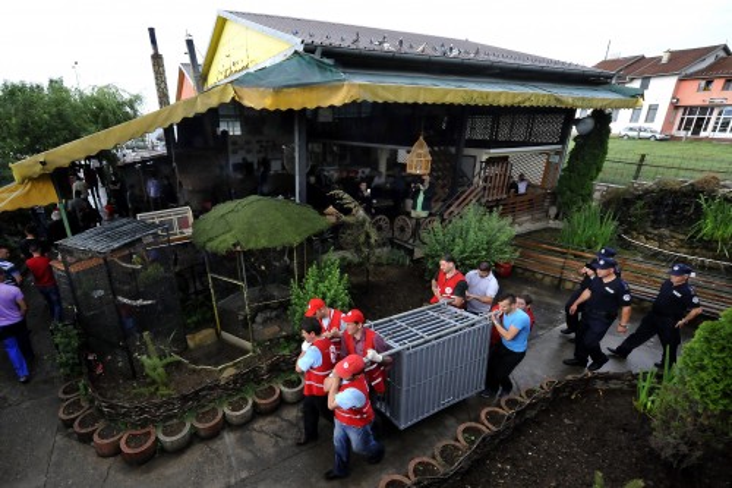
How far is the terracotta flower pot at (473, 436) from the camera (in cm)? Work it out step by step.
Opposite edges: (459, 441), (480, 423)
True span ≈ 30.1 cm
Span in the image = √((480 - 459)² + (441 - 423)²) = 28 px
Focal length ≈ 370 px
Distance from the camera = focal length × true span / span in the image = 370 × 30.1 / 28 = 397.8 cm
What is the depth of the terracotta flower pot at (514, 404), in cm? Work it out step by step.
Opposite edges: (499, 403), (526, 403)
True span ≈ 30.7 cm
Span in the image = 526 - 499 = 27 px
Distance from the camera = focal length × true span / span in the image = 370 × 30.7 / 27 = 420.7 cm
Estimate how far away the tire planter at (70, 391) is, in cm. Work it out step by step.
Opposite edges: (58, 395), (80, 387)
True span ≈ 30.1 cm
Span in the image = √((80 - 58)² + (395 - 387)²) = 23 px
Distance from the camera = focal length × true span / span in the image = 370 × 30.1 / 23 = 484.2 cm
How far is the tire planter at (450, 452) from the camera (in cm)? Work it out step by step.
Opposite edges: (434, 452), (465, 452)
True span ≈ 31.2 cm
Span in the image = 465 - 434 = 31 px
Distance from the camera = focal length × true span / span in the image = 370 × 31.2 / 31 = 372.4 cm
